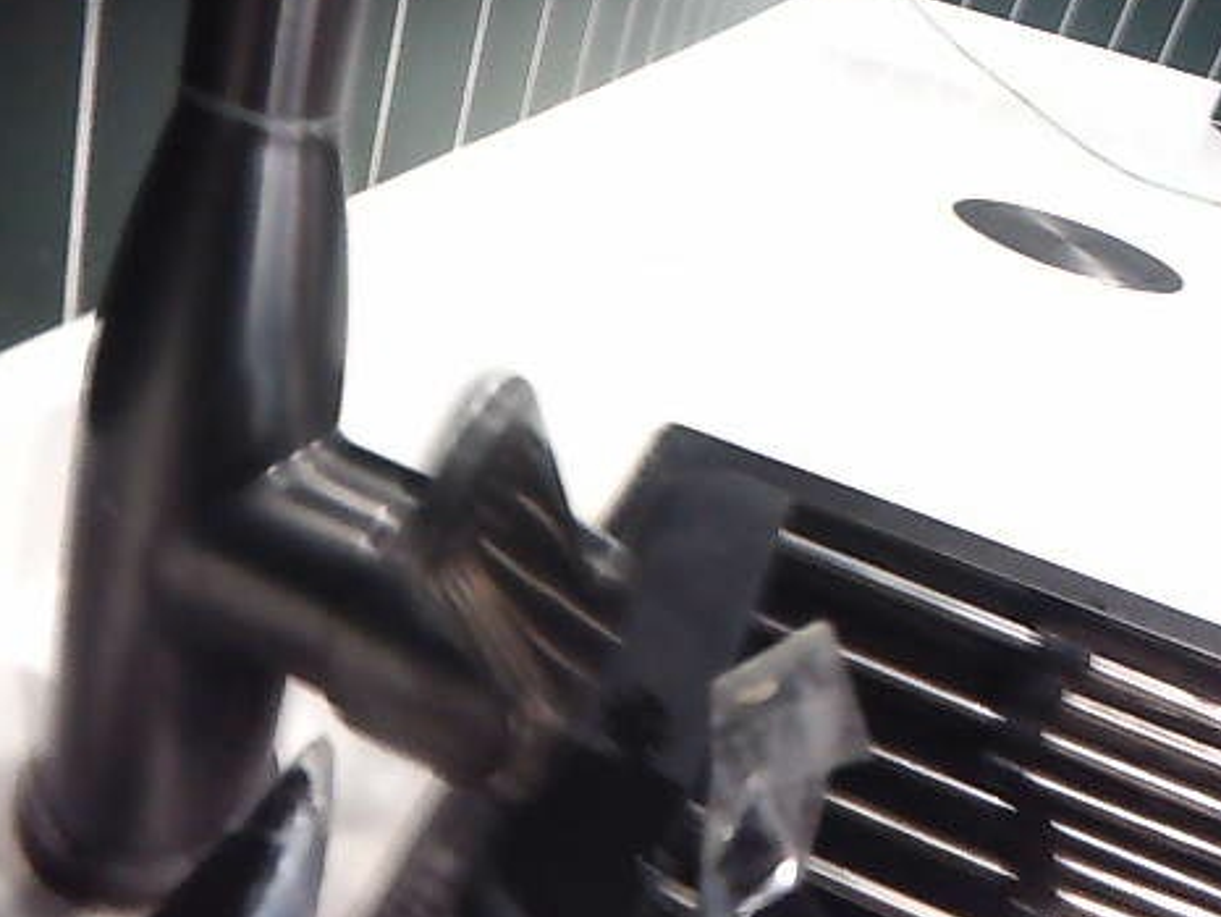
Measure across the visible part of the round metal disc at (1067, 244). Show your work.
Real size ≈ 16.4 cm
Edge pixels: (954, 207), (1180, 282)
Size in the image = sqrt((1180 - 954)^2 + (282 - 207)^2) = 238 px
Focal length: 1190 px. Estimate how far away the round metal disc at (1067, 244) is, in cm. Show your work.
Distance = focal length * real size / size in the image = 1190 * 16.4 / 238 = 82.0 cm
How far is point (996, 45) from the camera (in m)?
1.713
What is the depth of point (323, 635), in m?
0.178
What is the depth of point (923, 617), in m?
0.392
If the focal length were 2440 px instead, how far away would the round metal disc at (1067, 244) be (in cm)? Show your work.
Distance = focal length * real size / size in the image = 2440 * 16.4 / 238 = 168.1 cm
